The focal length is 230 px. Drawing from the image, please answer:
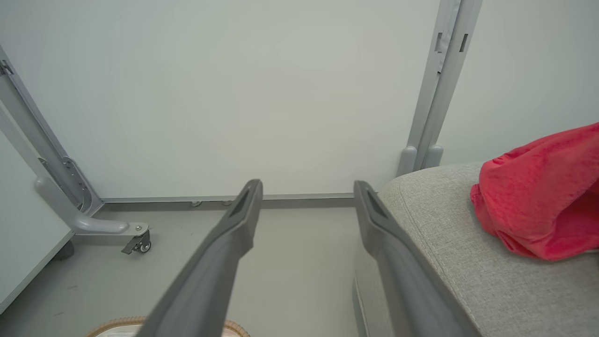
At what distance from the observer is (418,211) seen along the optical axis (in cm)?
29.1

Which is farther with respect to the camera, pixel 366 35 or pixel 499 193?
pixel 366 35

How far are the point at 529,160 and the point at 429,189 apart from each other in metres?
0.118

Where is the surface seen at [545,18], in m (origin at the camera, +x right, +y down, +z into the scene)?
(0.502, -0.310, 0.431)

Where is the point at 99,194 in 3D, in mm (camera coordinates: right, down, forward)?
(-644, 80, 721)

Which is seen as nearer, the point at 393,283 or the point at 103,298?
the point at 393,283

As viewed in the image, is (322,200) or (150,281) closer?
(150,281)

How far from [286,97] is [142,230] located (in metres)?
0.533

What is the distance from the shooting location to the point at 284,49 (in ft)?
1.591

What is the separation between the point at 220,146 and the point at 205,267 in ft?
1.933

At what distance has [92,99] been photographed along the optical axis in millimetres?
546

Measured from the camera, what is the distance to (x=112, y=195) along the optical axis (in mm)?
724

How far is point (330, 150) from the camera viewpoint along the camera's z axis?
62.1 centimetres

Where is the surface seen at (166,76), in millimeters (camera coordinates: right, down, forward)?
(-304, -211, 517)

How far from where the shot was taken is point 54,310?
51.7 cm

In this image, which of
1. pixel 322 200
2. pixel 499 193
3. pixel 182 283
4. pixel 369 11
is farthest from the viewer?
pixel 322 200

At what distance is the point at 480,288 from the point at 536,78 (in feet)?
1.906

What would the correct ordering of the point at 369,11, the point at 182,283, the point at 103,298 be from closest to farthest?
the point at 182,283
the point at 369,11
the point at 103,298

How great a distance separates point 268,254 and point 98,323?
410mm

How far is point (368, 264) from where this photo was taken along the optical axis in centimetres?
35.1

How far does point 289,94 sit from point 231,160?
249mm

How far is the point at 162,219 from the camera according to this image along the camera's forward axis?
756 mm

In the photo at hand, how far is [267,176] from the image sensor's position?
0.674 meters
